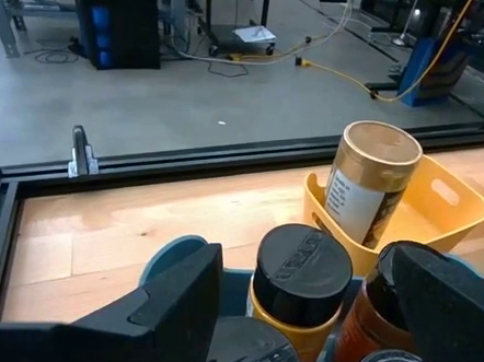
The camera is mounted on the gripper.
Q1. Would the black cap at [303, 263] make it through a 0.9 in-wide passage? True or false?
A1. False.

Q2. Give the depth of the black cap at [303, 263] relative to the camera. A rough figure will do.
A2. Approx. 6 in.

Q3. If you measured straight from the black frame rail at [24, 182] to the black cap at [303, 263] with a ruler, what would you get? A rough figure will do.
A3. Approx. 11 in.

